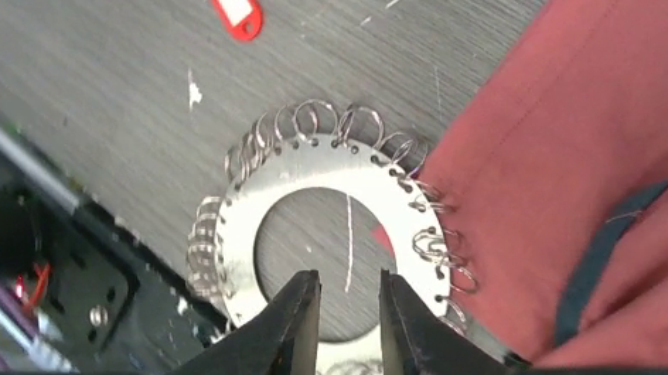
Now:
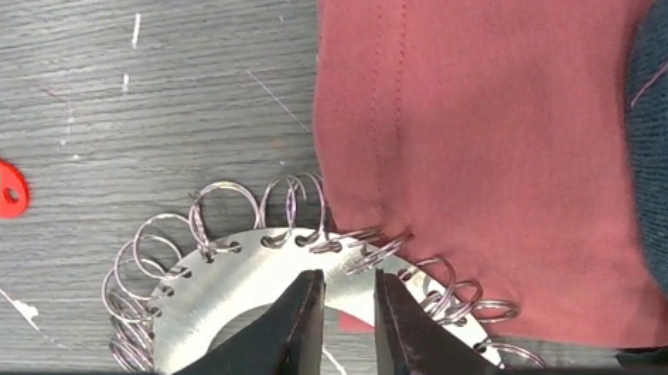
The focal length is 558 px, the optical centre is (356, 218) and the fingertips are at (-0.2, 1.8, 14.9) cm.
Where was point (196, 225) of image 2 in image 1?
[340, 123]
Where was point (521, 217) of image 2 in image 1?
[515, 239]
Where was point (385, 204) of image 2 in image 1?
[453, 185]
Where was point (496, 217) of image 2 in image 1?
[502, 231]
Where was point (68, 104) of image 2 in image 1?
[323, 7]
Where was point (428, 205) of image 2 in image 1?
[473, 201]
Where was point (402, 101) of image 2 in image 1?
[502, 144]
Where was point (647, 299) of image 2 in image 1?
[543, 328]
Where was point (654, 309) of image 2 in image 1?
[542, 336]
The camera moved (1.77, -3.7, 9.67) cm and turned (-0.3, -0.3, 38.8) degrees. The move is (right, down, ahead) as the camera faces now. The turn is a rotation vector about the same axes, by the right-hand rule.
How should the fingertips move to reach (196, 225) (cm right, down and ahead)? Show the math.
In image 1: (340, 123)
Lens distortion: small
With the camera's turn undone = (340, 123) rotated by (0.3, 0.3, -38.8) degrees = (286, 150)
Shift in x = 286 - 196 = 90 px
Pixels from centre = 286 - 356 = -70 px
Depth = (focal length × move right - pixels from centre × move ahead) / shift = (558 × 1.77 - (-70) × 9.67) / 90 = (987.66 - (-676.9)) / 90 = 1664.56 / 90 = 18.5 cm
Right of the camera = (x - centre x) × depth / focal length = (196 - 356) × 18.5 / 558 = -5.3 cm
Down from the camera = (y - centre y) × depth / focal length = (225 - 218) × 18.5 / 558 = 0.2 cm
Offset = (right, down, depth) - fingertips = (-5.3, 0.2, 18.5) - (-0.2, 1.8, 14.9) = (-5.1, -1.6, 3.6) cm
Between the fingers? no
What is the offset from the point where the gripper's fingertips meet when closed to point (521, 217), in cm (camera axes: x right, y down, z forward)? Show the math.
In image 1: (515, 239)
Lens distortion: small
With the camera's turn undone = (515, 239) rotated by (0.3, 0.3, -38.8) degrees = (495, 131)
Shift in y = 131 - 217 = -86 px
Pixels from centre = 131 - 218 = -87 px
Depth = (focal length × move down - pixels from centre × move ahead) / shift = (558 × (-3.7) - (-87) × 9.67) / (-86) = (-2064.6 - (-841.29)) / (-86) = -1223.31 / (-86) = 14.2 cm
Right of the camera = (x - centre x) × depth / focal length = (521 - 356) × 14.2 / 558 = 4.2 cm
Down from the camera = (y - centre y) × depth / focal length = (217 - 218) × 14.2 / 558 = 0.0 cm
Offset = (right, down, depth) - fingertips = (4.2, 0.0, 14.2) - (-0.2, 1.8, 14.9) = (4.4, -1.8, -0.7) cm
Between the fingers? maybe
